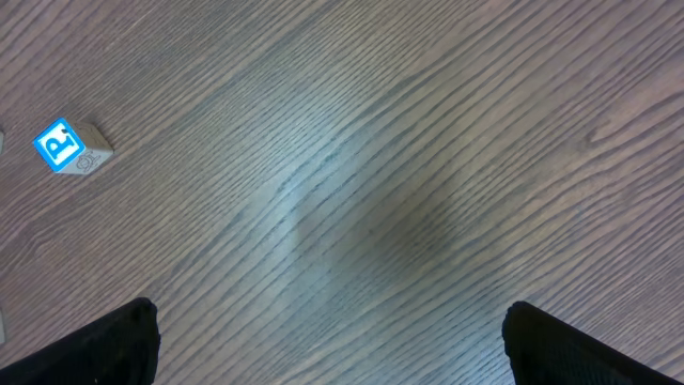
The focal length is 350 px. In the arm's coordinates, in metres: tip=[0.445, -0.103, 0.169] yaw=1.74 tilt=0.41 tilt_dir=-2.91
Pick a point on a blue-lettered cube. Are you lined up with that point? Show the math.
Blue-lettered cube: pixel (72, 145)
Spot straight below the gripper: (346, 232)
Gap right in the image ≈ -0.199 m
Gap up in the image ≈ 0.063 m
Image right, in the arm's axes = (cos(yaw), sin(yaw)) = (cos(1.74), sin(1.74)) = (-0.168, 0.986)
Image up, in the arm's axes = (-sin(yaw), cos(yaw)) = (-0.986, -0.168)
Move = gap right × image right + gap up × image up = -0.199 × (-0.168, 0.986) + 0.063 × (-0.986, -0.168) = (-0.029, -0.207) m
New position = tip + move = (0.445, -0.103) + (-0.029, -0.207) = (0.416, -0.310) m
Length of the move = √((-0.029)² + (-0.207)²) = 0.209 m
Lined up (within 0.02 m)? 0.209 ≥ 0.02, so no
